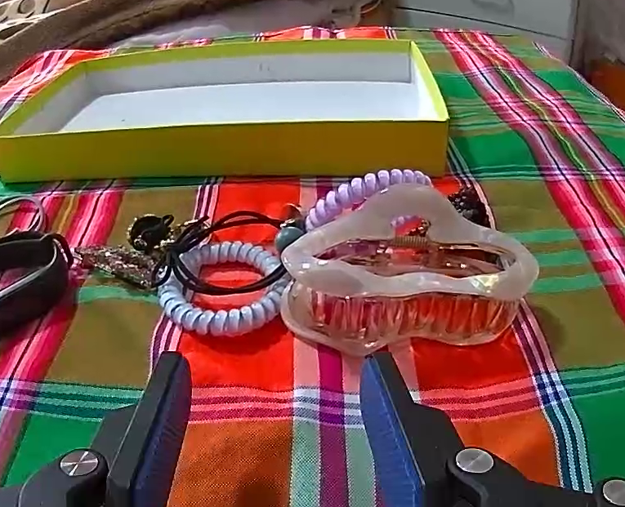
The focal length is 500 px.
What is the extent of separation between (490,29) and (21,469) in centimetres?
100.1

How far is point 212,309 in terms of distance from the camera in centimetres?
18.9

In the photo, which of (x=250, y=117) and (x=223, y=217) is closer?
(x=223, y=217)

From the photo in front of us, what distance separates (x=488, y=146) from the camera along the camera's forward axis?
11.28 inches

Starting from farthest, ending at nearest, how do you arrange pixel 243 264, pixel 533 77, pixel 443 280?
1. pixel 533 77
2. pixel 243 264
3. pixel 443 280

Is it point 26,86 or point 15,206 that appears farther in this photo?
point 26,86

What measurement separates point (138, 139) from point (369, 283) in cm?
16.4

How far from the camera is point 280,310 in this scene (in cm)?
18.5

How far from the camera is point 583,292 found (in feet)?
0.63

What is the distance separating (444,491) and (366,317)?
96 mm

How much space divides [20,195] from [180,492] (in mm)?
220

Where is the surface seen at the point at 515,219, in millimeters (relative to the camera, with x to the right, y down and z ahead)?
(99, -16, 232)

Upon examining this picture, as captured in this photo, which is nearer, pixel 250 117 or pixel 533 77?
pixel 250 117

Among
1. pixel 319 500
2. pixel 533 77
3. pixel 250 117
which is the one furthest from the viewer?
pixel 533 77

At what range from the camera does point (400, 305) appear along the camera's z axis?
16.5 centimetres

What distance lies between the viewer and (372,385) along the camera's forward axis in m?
0.11

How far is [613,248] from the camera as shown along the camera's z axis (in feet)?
0.70

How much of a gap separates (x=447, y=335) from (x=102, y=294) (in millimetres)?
139

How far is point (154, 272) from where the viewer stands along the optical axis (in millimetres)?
201

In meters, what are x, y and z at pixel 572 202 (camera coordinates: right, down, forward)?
(0.139, -0.026, 0.242)

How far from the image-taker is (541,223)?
23.0 centimetres

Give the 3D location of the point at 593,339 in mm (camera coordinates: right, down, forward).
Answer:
(110, 34, 172)
